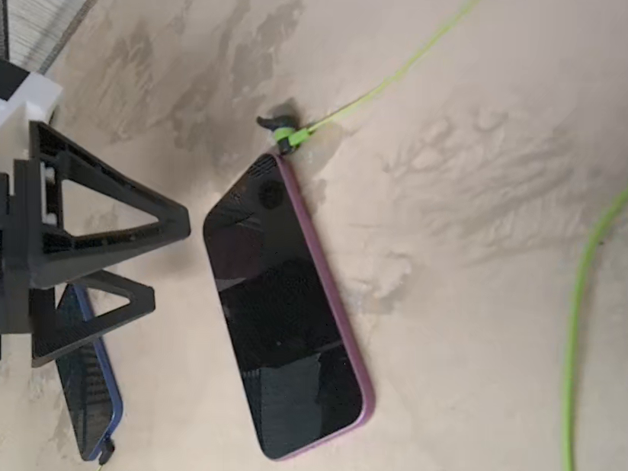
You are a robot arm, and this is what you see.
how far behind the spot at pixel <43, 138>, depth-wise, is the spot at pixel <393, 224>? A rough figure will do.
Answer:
3 cm
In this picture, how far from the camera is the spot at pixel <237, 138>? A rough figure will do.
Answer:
34 cm
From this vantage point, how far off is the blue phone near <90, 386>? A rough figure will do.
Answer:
40 cm
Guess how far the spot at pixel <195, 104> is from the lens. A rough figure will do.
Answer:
38 cm
